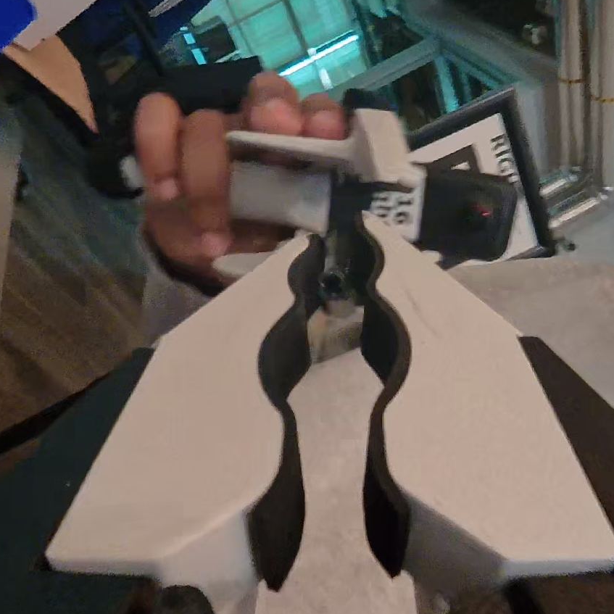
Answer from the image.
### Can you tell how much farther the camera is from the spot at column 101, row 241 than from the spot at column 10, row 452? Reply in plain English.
In this image, the spot at column 101, row 241 is behind the spot at column 10, row 452 by roughly 218.9 centimetres.

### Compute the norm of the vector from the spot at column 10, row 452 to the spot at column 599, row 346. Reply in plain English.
The actual distance between the spot at column 10, row 452 and the spot at column 599, row 346 is close to 69.3 centimetres.

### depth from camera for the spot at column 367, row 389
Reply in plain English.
The camera is separated from the spot at column 367, row 389 by 31.4 centimetres.

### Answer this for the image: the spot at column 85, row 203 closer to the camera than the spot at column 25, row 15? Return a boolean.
false

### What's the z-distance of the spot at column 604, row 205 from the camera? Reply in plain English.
The spot at column 604, row 205 lies at roughly 309.7 centimetres from the camera.

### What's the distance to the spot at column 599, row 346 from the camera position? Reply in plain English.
The spot at column 599, row 346 lies at roughly 32.6 centimetres from the camera.

